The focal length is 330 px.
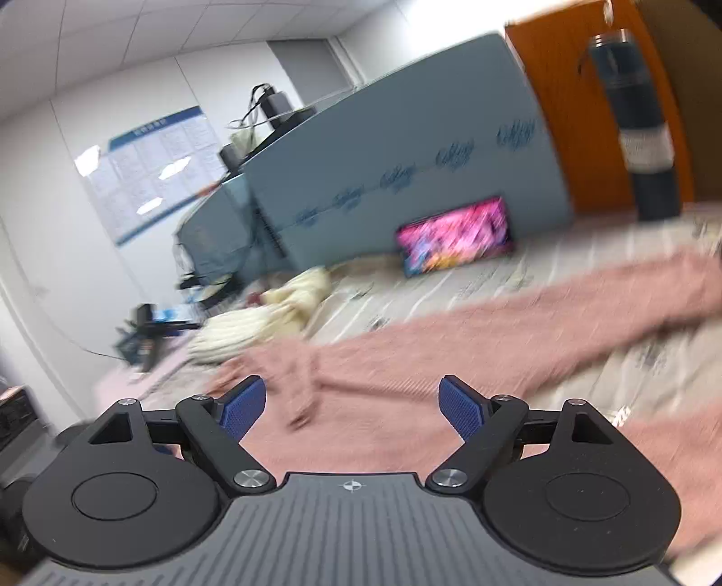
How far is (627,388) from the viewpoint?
15.1 centimetres

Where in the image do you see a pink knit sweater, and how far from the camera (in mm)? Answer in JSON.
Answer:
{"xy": [406, 361], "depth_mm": 290}

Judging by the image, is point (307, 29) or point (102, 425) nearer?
point (102, 425)

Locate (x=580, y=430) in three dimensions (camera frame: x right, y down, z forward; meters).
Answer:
(0.063, 0.036, 0.071)

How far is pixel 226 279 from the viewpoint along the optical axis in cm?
80.5

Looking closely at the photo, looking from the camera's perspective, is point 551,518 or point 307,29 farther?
point 307,29

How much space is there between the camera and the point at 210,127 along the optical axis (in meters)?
2.336

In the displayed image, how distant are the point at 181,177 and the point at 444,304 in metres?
2.449

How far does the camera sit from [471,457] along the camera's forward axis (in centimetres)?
6.1

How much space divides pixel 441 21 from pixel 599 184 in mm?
3745

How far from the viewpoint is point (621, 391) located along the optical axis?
15.3cm

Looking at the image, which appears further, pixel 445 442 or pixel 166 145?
pixel 166 145

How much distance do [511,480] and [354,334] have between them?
1.156 ft

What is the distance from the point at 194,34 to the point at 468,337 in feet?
10.267

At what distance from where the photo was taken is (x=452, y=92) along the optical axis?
1.129 ft

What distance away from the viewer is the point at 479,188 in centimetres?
39.9

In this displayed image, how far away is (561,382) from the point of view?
19.0cm

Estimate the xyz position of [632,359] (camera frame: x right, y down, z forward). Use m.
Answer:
(0.189, 0.040, 0.164)
